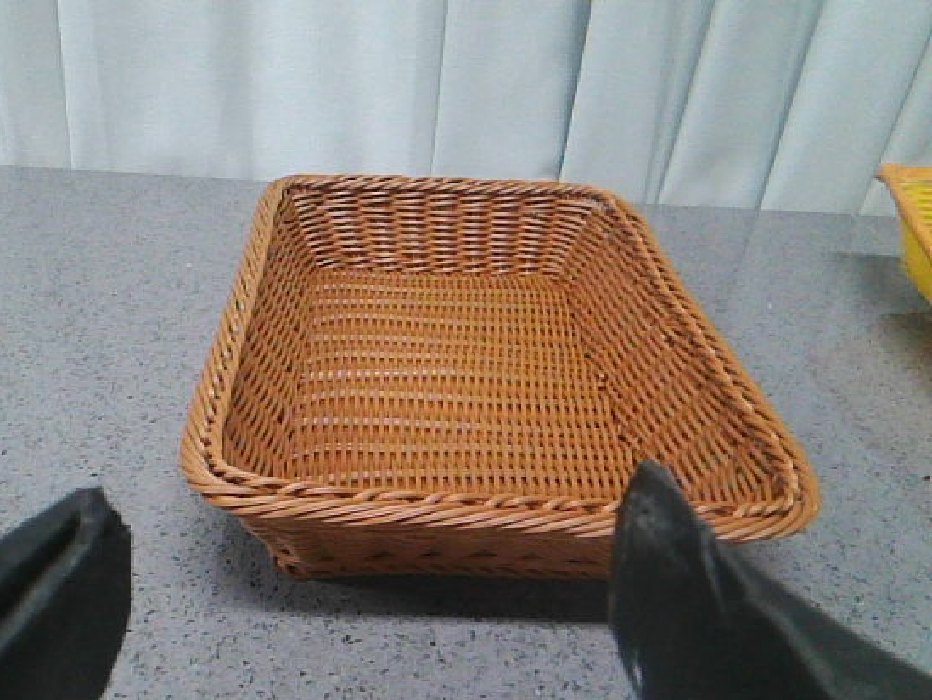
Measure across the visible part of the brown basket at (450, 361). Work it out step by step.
True size ≈ 24.2 cm
Edge pixels: (202, 377), (749, 377)
Apparent size = 749 - 202 = 547 px
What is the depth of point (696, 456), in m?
0.376
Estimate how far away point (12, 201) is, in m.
0.666
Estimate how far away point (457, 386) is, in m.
0.458
